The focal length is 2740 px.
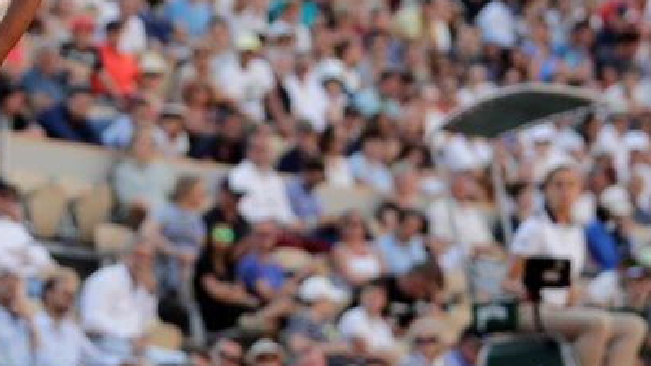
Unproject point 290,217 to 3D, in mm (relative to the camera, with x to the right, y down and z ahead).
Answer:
(-239, 234, 18742)

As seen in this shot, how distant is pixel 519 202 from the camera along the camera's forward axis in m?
20.0

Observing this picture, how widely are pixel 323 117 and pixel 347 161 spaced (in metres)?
0.54

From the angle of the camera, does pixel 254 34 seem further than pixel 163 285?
Yes

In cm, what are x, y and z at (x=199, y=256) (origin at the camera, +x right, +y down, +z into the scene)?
(-81, 47, 1760)

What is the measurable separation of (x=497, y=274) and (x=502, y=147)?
448 centimetres

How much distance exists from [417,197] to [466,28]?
14.0ft

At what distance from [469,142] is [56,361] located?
24.2 ft

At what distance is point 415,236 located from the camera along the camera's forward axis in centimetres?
1951

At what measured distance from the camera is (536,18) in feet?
84.0

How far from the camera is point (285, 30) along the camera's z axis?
821 inches

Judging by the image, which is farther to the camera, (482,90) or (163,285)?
(482,90)

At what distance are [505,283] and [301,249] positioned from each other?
5268mm

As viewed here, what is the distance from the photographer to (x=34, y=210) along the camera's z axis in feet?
57.0

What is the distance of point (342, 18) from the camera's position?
73.8 ft

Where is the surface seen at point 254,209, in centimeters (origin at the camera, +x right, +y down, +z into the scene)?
(-48, 17, 1840)

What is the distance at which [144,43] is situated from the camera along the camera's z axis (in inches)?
771

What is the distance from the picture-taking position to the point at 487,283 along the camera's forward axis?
59.5 ft

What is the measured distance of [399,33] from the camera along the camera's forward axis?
23.7 meters

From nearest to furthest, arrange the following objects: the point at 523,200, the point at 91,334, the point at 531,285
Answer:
the point at 531,285 < the point at 91,334 < the point at 523,200

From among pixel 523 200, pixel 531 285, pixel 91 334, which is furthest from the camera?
pixel 523 200

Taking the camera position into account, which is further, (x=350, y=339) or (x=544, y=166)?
(x=544, y=166)

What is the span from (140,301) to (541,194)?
4.23m
